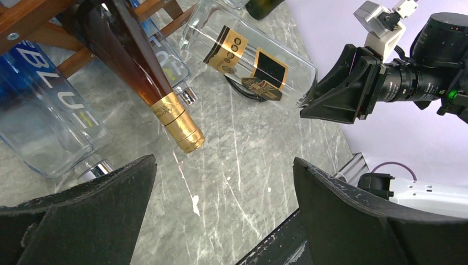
Depth reading at the wine rack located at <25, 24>?
a: 16.9 cm
b: 33.9 cm
a
Please find the distance between the bottle located at <231, 46> and the gripper's fingertips.
a: 5.3 cm
b: 2.8 cm
c: 10.2 cm
d: 19.6 cm
d
Measure the sideways offset of the wine rack from the jaws.
a: left: 14.4 cm
b: right: 14.4 cm
a
